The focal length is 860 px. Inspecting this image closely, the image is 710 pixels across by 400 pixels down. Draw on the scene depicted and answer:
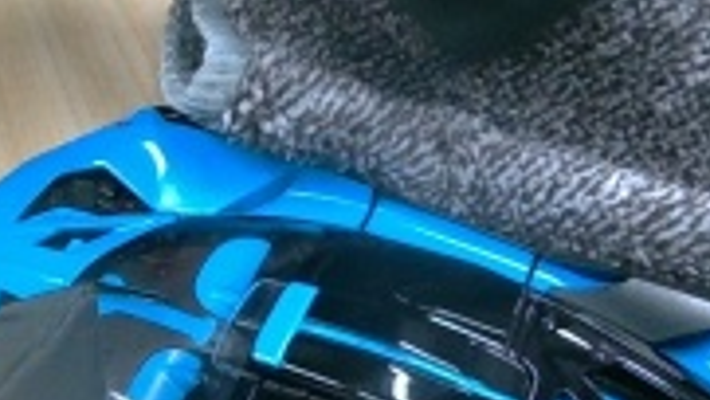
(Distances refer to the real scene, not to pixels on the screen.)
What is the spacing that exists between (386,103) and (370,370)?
0.121 feet

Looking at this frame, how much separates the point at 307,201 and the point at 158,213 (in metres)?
0.025

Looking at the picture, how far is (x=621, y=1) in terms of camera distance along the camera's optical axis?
4.22 inches

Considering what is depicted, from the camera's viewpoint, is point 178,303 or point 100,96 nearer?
point 178,303

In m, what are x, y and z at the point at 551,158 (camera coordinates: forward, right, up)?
(0.108, 0.025, 0.005)

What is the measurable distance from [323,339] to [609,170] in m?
0.042

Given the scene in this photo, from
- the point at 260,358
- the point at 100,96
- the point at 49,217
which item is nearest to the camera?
the point at 260,358

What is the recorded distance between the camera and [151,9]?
185 millimetres

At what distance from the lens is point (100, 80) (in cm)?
17.2

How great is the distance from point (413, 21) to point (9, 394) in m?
0.073

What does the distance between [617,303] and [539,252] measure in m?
0.013

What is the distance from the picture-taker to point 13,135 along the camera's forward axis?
16.3 centimetres

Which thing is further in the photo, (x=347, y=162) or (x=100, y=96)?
(x=100, y=96)

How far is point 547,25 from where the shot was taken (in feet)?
0.351

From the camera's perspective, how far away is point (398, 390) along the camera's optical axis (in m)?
0.095

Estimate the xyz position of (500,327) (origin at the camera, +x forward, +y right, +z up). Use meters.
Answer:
(0.104, 0.018, -0.016)

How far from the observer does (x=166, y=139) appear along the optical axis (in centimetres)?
11.8

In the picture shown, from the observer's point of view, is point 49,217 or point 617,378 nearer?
point 617,378

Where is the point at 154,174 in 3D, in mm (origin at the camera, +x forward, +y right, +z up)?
(124, -29, 3)

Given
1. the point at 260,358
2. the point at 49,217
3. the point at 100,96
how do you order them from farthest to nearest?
1. the point at 100,96
2. the point at 49,217
3. the point at 260,358

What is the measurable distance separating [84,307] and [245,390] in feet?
0.081

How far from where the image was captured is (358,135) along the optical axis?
115mm

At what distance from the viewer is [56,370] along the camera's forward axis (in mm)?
73
